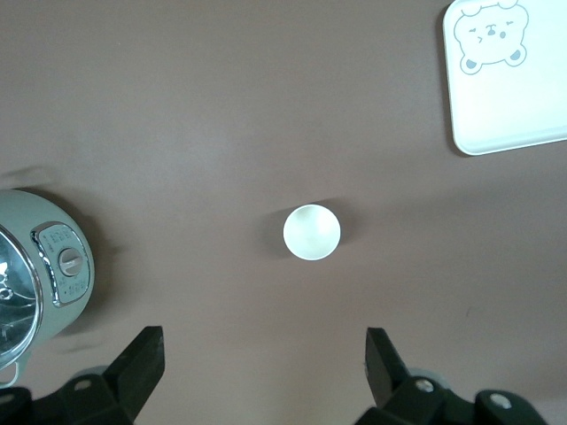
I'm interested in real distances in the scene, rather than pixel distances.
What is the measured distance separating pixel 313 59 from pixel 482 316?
492 mm

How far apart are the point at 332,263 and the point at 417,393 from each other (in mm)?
460

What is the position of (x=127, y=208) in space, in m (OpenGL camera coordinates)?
(-0.259, 0.013, -0.556)

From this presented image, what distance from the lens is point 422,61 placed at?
49.8cm

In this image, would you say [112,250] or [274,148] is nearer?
[274,148]

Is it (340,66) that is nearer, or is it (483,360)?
(340,66)

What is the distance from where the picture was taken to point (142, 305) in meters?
0.585

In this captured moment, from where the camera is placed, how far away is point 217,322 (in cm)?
58.5

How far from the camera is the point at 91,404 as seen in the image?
95 millimetres

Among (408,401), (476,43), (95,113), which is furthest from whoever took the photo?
(95,113)

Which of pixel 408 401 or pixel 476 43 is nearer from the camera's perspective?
pixel 408 401

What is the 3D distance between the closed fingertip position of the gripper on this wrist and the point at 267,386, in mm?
499

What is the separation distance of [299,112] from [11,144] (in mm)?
460

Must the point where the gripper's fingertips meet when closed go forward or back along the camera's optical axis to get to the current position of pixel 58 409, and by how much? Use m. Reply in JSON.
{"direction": "back", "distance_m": 0.066}

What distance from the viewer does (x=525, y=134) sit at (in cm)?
50.7

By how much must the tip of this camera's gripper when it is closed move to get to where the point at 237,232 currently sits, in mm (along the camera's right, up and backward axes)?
(-68, 36, -391)

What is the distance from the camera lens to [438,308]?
56.4cm

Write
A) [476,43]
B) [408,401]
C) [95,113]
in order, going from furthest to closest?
1. [95,113]
2. [476,43]
3. [408,401]

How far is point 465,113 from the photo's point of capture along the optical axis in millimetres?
505

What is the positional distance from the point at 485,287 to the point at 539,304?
95 mm

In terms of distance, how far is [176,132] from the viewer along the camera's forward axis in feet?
1.741

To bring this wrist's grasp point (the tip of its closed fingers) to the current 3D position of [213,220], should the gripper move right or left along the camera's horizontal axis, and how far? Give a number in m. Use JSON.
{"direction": "left", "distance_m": 0.106}

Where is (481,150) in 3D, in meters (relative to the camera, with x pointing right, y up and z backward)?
(0.292, 0.098, -0.509)

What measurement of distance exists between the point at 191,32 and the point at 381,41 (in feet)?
0.913

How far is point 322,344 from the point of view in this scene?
58.4 centimetres

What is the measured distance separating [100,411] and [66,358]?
0.657 metres

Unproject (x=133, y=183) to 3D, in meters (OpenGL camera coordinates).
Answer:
(-0.245, 0.052, -0.548)
